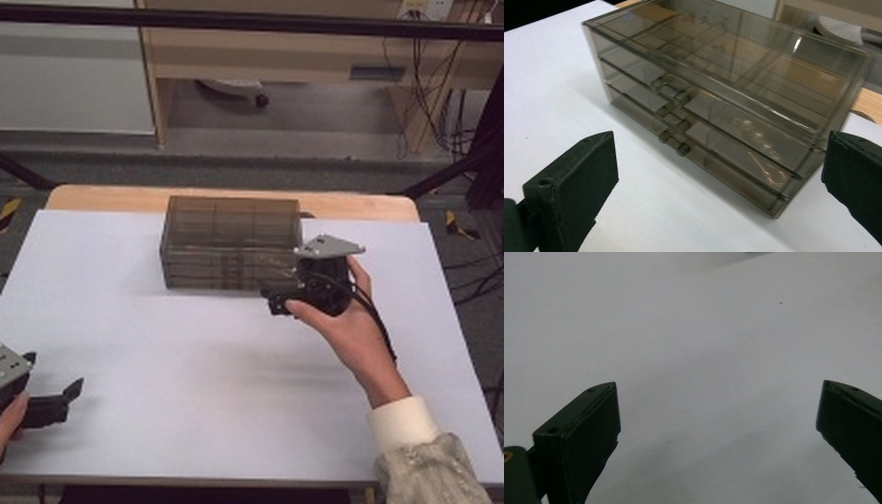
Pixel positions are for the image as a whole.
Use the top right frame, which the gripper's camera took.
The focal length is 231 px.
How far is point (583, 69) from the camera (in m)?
0.341
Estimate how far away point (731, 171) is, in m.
0.205
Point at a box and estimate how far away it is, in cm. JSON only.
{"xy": [724, 103], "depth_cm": 15.6}
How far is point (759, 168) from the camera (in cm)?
17.6
